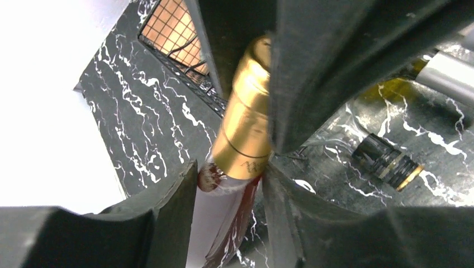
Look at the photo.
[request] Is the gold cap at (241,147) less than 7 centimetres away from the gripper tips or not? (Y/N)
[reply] Y
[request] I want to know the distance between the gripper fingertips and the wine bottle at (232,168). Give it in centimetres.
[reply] Something like 3.0 centimetres.
